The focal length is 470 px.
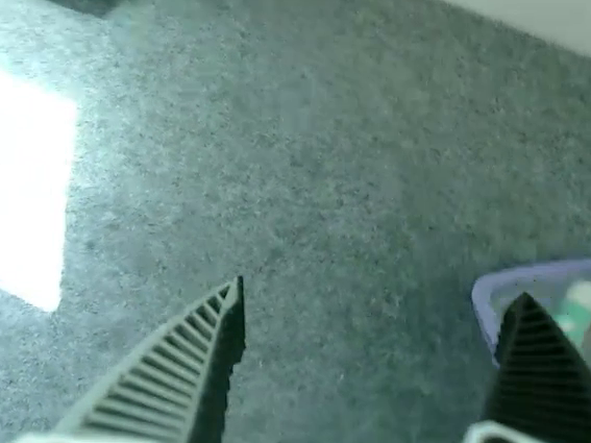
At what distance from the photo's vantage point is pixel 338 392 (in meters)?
0.313

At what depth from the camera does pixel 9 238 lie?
323 mm

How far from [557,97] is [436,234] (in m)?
0.177

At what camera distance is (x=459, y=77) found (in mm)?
410

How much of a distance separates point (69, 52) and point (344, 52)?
22.8 cm

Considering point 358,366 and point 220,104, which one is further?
point 220,104

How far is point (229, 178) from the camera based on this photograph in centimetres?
35.5

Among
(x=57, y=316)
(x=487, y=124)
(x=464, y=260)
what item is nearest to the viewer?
(x=57, y=316)

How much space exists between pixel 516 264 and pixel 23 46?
42.2cm

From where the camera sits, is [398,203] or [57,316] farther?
[398,203]

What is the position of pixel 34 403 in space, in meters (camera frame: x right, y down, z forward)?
(-0.162, 0.114, 0.291)

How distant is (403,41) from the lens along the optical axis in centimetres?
41.6

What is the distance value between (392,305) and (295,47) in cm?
22.9

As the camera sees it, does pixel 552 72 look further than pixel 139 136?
Yes

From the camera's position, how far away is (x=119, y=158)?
1.150 feet

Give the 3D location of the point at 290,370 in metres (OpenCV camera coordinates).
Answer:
(-0.004, 0.099, 0.314)

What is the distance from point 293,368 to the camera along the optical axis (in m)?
0.314

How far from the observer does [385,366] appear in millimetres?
321

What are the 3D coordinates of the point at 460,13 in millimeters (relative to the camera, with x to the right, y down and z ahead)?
(151, -191, 436)

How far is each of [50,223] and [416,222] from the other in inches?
10.48

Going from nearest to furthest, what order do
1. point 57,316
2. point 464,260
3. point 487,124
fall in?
point 57,316 < point 464,260 < point 487,124

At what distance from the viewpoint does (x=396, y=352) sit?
325mm

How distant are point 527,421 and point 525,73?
0.408 meters
